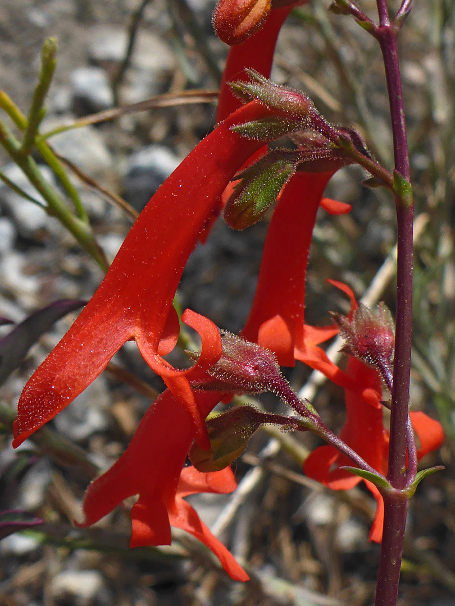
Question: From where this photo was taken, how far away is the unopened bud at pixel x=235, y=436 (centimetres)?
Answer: 6.6 centimetres

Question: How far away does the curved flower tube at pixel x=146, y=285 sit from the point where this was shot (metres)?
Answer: 0.063 metres

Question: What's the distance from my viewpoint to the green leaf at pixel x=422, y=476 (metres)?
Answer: 0.063 metres

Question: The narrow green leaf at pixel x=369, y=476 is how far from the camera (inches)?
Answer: 2.4 inches

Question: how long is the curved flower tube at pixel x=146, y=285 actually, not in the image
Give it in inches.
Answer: 1.1 inches

